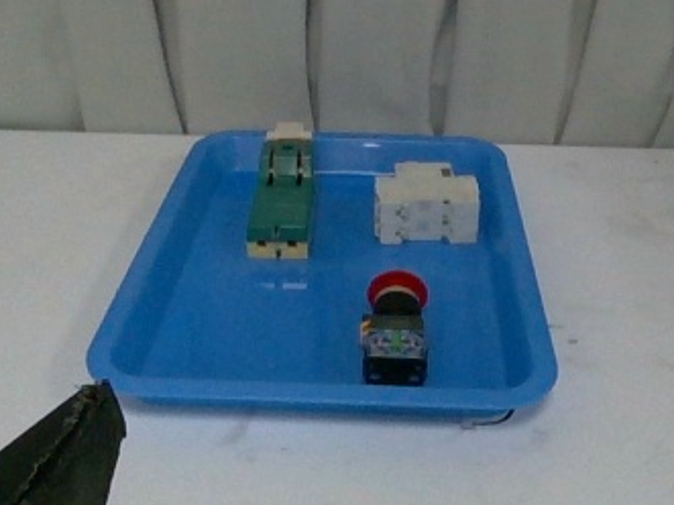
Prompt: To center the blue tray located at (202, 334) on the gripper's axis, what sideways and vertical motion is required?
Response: 4.3 inches to the left; 9.9 inches down.

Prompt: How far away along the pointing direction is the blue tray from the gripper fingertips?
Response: 13.2 inches.

